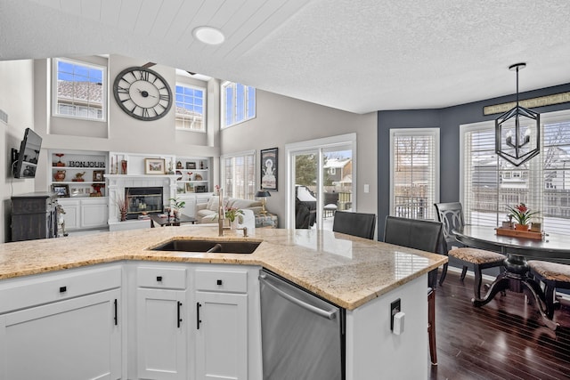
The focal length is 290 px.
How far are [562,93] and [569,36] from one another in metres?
1.60

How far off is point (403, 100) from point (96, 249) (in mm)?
3875

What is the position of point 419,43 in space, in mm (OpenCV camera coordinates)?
(1061, -1163, 2295)

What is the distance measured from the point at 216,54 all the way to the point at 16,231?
3062 mm

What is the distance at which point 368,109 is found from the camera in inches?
175

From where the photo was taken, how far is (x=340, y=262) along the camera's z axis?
1712 mm

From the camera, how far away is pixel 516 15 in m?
1.90

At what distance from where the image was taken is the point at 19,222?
3295 millimetres

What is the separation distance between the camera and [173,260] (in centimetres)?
179

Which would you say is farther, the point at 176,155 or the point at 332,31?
the point at 176,155

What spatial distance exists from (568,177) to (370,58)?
9.25 ft

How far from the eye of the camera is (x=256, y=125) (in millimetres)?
7176

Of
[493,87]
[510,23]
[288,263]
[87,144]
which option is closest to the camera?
[288,263]

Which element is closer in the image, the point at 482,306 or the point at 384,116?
the point at 482,306

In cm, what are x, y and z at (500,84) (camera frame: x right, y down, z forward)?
(252, -123, 338)

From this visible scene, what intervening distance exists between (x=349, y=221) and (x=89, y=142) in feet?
22.8

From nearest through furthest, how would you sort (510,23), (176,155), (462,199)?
(510,23) → (462,199) → (176,155)

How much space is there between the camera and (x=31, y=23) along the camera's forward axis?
193 cm

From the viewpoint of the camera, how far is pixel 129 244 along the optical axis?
2.12 m

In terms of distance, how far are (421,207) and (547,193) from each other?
1.49 m

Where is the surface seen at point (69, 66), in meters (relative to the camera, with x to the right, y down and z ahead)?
(-5.36, -3.07, 7.19)

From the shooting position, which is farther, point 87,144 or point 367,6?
point 87,144

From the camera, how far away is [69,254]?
184 centimetres
